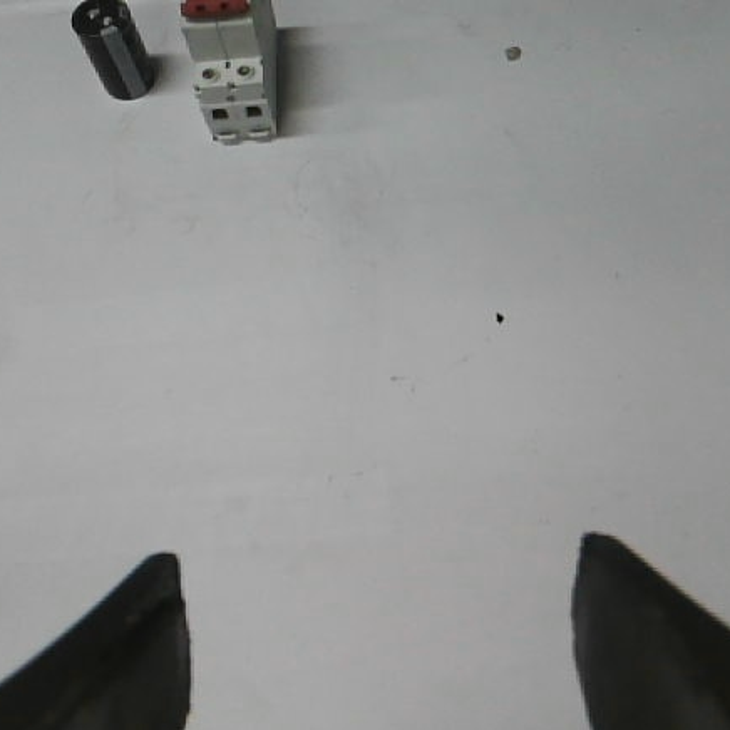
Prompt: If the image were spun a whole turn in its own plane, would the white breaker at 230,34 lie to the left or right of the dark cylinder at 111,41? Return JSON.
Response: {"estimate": "right"}

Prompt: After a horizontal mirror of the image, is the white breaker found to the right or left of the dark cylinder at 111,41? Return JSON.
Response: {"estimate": "left"}

